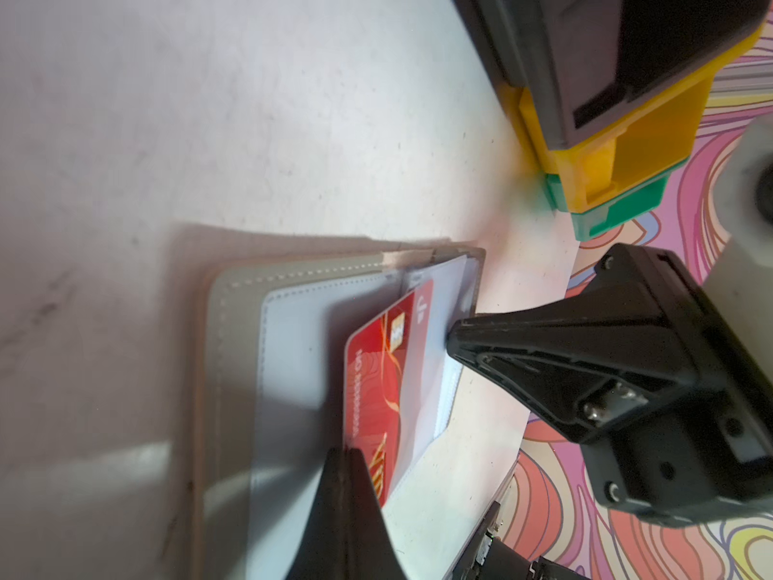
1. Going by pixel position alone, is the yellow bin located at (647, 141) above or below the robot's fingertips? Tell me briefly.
In the picture, the yellow bin located at (647, 141) is above the robot's fingertips.
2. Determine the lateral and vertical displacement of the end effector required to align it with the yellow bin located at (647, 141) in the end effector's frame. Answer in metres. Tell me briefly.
You'd move 0.207 metres right and 0.071 metres up.
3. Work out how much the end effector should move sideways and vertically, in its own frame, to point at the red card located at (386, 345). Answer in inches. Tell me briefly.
The gripper should go 0.6 inches right and 1.0 inches up.
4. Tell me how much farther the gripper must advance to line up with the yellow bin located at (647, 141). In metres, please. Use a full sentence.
The forward distance from the fingertips along the tool axis to the yellow bin located at (647, 141) is 0.169 metres.
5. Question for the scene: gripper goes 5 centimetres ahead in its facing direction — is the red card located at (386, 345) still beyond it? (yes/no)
No
